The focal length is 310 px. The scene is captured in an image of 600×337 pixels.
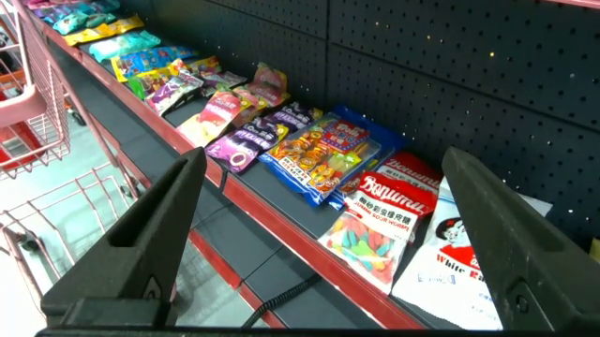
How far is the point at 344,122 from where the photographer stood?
650 millimetres

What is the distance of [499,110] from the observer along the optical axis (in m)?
0.482

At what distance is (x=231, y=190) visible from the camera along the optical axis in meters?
0.598

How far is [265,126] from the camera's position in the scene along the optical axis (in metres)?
0.686

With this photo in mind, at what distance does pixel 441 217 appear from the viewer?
0.455 m

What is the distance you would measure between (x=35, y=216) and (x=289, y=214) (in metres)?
1.217

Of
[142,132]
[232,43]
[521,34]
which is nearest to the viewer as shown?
[521,34]

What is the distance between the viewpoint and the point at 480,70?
47.0 centimetres

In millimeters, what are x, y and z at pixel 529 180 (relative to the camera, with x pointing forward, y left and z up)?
(512, -377, -20)

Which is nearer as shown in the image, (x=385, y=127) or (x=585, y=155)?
(x=585, y=155)

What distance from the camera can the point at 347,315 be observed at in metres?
0.794

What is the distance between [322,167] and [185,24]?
78.6cm

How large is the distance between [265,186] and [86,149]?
1.318 m

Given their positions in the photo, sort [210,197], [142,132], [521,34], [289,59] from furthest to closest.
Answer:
[142,132]
[210,197]
[289,59]
[521,34]

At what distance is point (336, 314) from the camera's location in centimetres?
79.9

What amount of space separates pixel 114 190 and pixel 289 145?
1048 mm

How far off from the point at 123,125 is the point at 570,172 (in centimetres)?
150.5

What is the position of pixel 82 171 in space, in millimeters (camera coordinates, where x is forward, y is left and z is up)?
(1389, 980, -17)

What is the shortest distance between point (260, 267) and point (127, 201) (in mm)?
710

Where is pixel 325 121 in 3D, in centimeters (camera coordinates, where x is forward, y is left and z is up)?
(65.6, -5.4, 9.9)

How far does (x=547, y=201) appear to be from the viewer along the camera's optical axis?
1.665 ft

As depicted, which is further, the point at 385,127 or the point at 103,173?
the point at 103,173
